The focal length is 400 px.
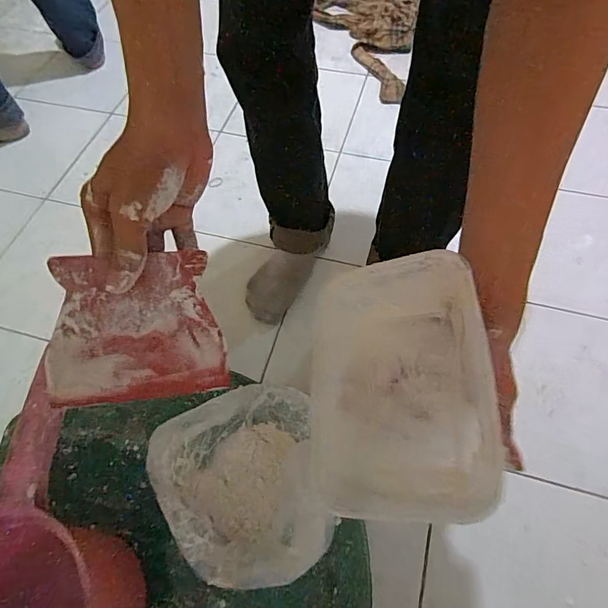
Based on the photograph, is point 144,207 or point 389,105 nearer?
point 144,207

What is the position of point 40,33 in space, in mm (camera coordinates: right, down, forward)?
(-934, -957, 1433)

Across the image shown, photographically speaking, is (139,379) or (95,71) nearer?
(139,379)

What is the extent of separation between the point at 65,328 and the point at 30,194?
0.82 meters

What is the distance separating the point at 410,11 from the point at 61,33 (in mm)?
952

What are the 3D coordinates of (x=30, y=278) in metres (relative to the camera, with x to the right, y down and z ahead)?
(-0.574, -0.055, 0.850)

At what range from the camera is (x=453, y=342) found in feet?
0.98

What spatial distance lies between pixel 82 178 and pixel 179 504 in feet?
3.18

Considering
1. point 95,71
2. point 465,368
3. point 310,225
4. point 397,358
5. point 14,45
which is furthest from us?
point 14,45

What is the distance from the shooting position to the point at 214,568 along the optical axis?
0.28 metres

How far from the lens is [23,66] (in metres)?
1.19

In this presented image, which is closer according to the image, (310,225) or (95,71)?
(310,225)

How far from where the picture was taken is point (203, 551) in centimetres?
27.7

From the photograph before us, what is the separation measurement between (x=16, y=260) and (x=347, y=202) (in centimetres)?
76.9

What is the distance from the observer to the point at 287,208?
0.66 metres

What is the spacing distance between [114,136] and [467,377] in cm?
113.5

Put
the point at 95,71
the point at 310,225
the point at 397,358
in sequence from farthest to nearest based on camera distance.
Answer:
1. the point at 95,71
2. the point at 310,225
3. the point at 397,358

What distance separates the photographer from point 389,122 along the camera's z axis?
40.39 inches

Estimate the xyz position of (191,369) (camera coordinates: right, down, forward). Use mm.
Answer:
(-86, 50, 307)

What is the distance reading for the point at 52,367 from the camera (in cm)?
28.5

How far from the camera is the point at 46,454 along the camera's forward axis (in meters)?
0.28

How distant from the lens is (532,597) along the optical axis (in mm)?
531

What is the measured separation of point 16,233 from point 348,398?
0.89 meters
